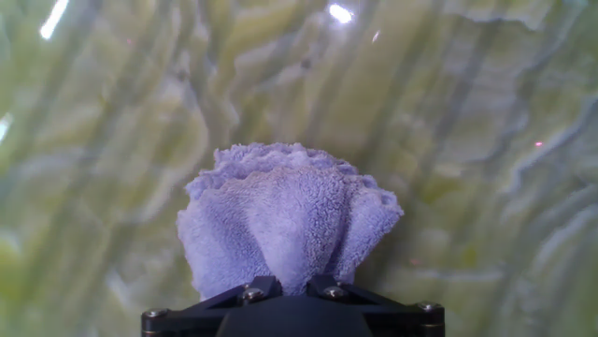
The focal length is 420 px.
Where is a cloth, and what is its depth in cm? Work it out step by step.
Location: (287, 218)
Opposite edges: (177, 224), (401, 211)
Size in pixels = √((401 − 177)² + (224 − 211)²) = 224 px
Real size ≈ 10.3 cm
Distance from the camera = focal length × real size ÷ size in pixels = 420 × 10.3 ÷ 224 = 19.3 cm
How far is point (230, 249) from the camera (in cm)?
18.3
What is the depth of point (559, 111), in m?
0.290
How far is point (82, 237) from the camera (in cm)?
27.2
